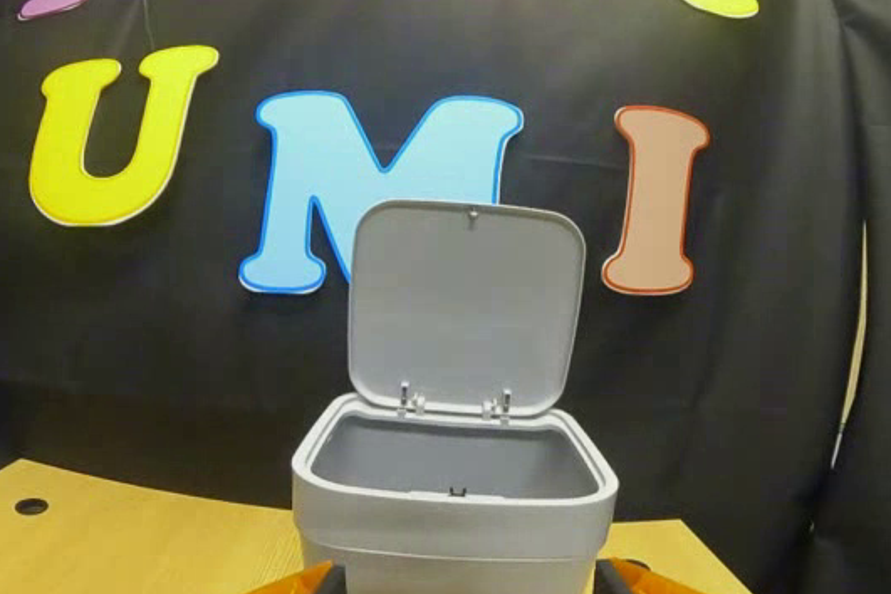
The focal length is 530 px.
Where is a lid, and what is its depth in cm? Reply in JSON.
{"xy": [468, 270], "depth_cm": 41.4}
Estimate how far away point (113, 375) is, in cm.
63.5
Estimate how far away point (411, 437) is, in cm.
45.1
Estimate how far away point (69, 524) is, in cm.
51.3
